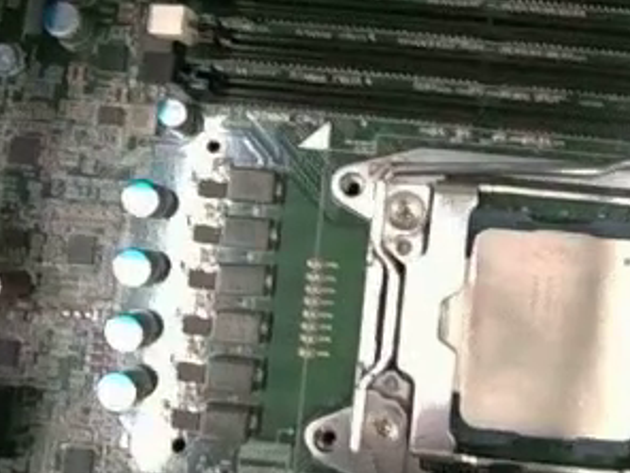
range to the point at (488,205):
185mm
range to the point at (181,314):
193mm
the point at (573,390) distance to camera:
176mm
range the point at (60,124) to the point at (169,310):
49mm
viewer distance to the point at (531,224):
182mm
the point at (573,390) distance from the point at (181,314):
87mm
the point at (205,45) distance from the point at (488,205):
71mm
